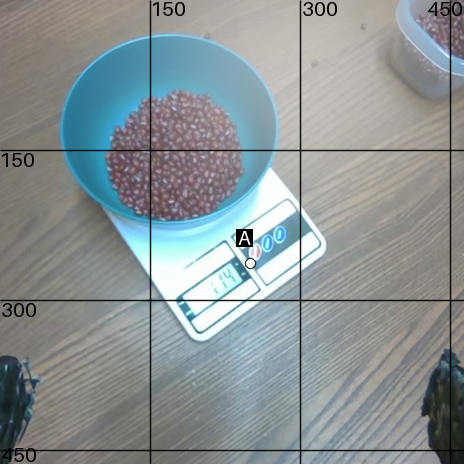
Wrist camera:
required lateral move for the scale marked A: Right
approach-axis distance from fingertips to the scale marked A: 258 millimetres
